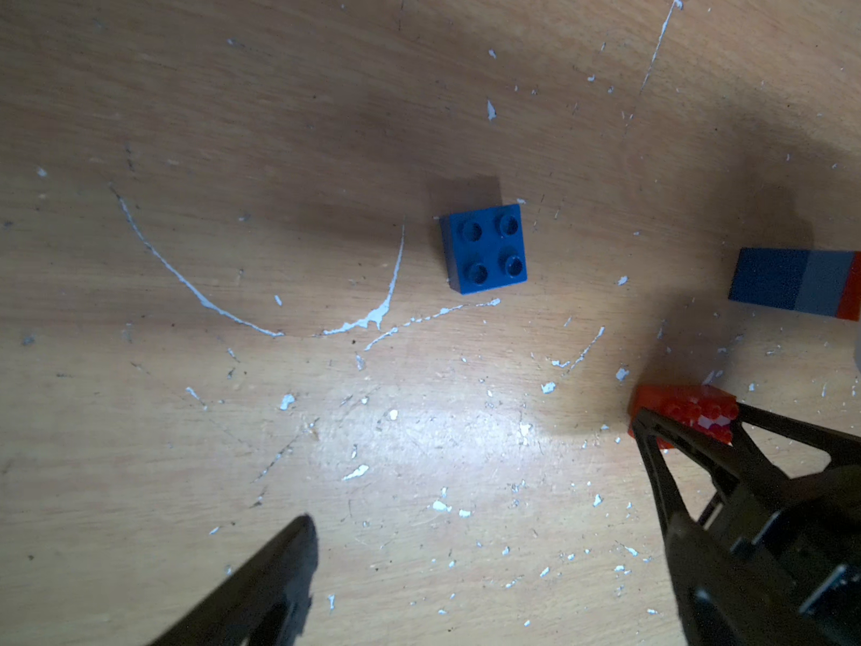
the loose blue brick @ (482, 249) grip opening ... 35 millimetres.
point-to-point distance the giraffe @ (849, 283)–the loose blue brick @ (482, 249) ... 182 millimetres.
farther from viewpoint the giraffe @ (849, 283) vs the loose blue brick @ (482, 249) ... The giraffe.
